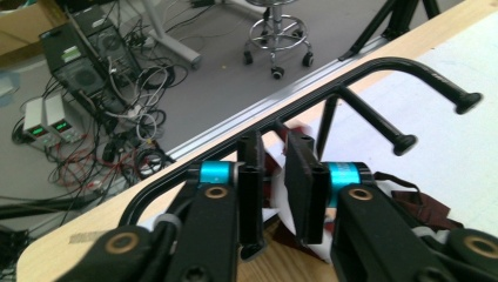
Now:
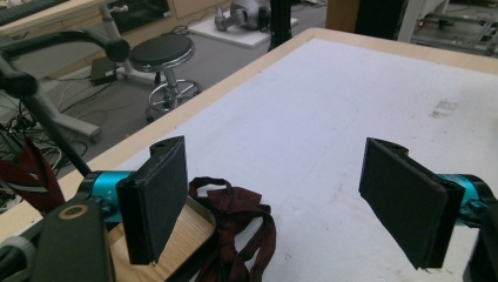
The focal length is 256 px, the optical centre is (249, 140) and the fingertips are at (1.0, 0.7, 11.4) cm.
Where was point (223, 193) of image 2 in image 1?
[412, 198]
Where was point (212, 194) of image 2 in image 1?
[396, 195]
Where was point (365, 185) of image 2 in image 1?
out of view
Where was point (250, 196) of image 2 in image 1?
[438, 207]
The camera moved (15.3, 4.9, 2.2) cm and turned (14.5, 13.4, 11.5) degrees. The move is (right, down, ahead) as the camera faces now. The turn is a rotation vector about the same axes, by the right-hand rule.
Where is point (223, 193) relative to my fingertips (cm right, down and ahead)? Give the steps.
In image 1: (412, 198)
Lens distortion: small
Without the rotation = (412, 198) rotated by (-14.5, -13.4, -11.5) degrees = (360, 232)
Shift in x = 360 - 223 = 137 px
Pixels from centre = 360 - 249 = 111 px
Depth = (focal length * move right - pixels from centre * move ahead) / shift = (256 * 15.3 - 111 * 2.2) / 137 = (3916.8 - 244.2) / 137 = 3672.6 / 137 = 26.8 cm
Right of the camera = (x - centre x) * depth / focal length = (223 - 249) * 26.8 / 256 = -2.7 cm
Down from the camera = (y - centre y) * depth / focal length = (193 - 140) * 26.8 / 256 = 5.5 cm
Offset = (right, down, depth) - fingertips = (-2.7, 5.5, 26.8) - (1.0, 0.7, 11.4) = (-3.7, 4.8, 15.4) cm
Is that point where the fingertips would close? no
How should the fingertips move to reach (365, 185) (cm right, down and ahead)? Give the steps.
In image 1: out of view, so can't triangulate
Depth by eye: about 10.4 cm
Right of the camera = (x - centre x) * depth / focal length = (365 - 249) * 10.4 / 256 = 4.7 cm
Down from the camera = (y - centre y) * depth / focal length = (185 - 140) * 10.4 / 256 = 1.8 cm
Offset = (right, down, depth) - fingertips = (4.7, 1.8, 10.4) - (1.0, 0.7, 11.4) = (3.7, 1.1, -1.0) cm
Is that point where the fingertips would close? maybe
